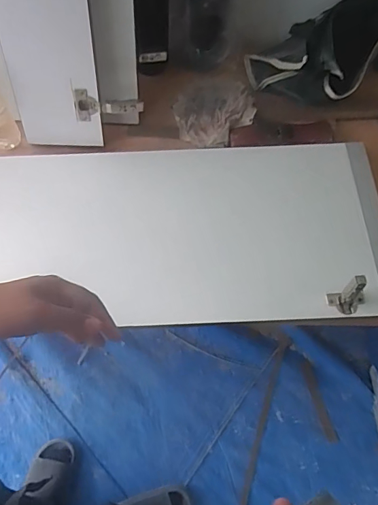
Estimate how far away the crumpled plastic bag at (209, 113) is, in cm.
87.3
